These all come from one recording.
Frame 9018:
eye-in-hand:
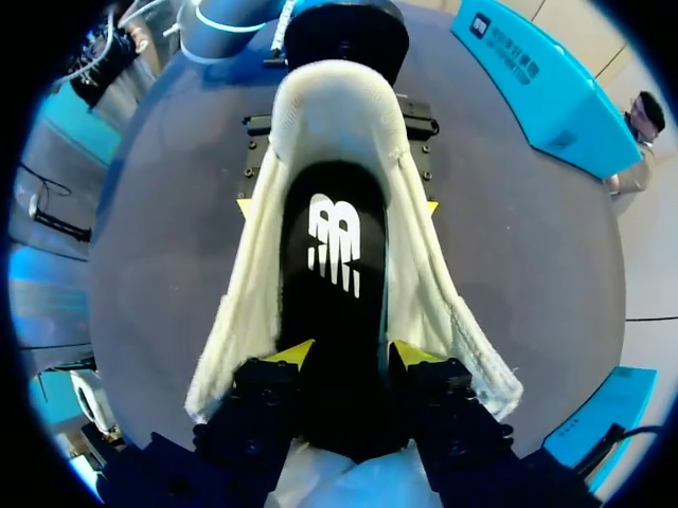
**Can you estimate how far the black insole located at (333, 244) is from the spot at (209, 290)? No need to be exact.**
12 cm

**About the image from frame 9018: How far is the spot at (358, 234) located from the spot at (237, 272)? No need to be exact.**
6 cm

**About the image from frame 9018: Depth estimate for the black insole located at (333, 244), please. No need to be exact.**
11 cm

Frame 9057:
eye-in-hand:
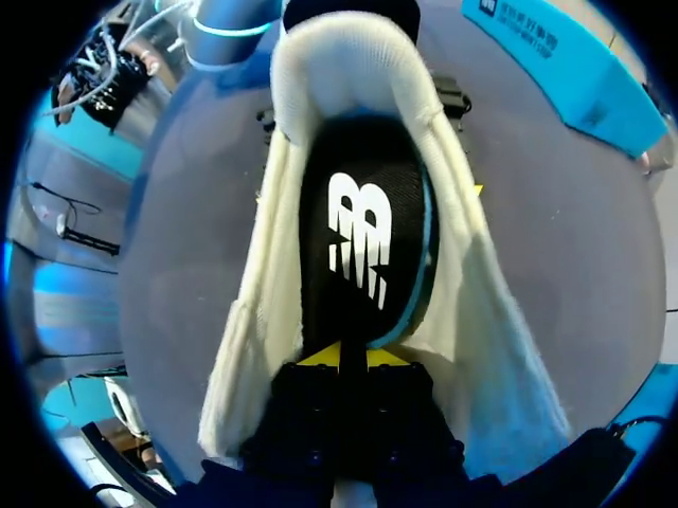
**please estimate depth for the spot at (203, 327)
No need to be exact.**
16 cm

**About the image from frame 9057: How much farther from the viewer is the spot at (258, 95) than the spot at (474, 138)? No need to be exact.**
4 cm

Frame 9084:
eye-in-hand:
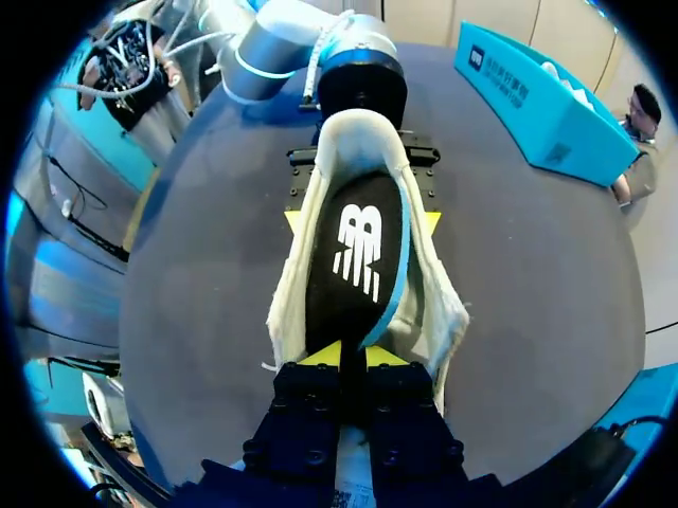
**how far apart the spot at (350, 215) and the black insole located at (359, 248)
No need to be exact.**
2 cm

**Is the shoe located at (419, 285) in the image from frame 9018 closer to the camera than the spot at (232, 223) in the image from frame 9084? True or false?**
True

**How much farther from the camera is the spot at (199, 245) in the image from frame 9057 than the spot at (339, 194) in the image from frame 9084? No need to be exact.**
4 cm

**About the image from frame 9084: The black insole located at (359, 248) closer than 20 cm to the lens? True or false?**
True

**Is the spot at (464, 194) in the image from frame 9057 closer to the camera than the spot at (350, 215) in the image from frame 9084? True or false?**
True

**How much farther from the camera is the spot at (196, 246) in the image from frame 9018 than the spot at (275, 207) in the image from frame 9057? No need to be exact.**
9 cm

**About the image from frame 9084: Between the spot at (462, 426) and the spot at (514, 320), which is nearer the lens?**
The spot at (462, 426)

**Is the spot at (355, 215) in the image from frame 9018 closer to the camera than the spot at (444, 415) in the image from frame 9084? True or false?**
True

